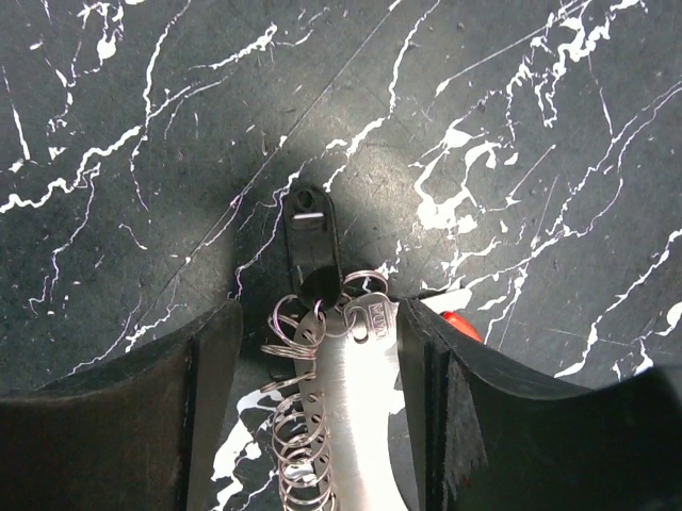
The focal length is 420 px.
Of the surface at (204, 31) and the surface at (108, 496), the one nearer the lens is the surface at (108, 496).
The camera sees the surface at (346, 383) at a depth of 0.179 m.
The surface at (666, 143) sits 0.166 m from the camera.
The distance from the camera to the surface at (310, 415) is 0.179 m.
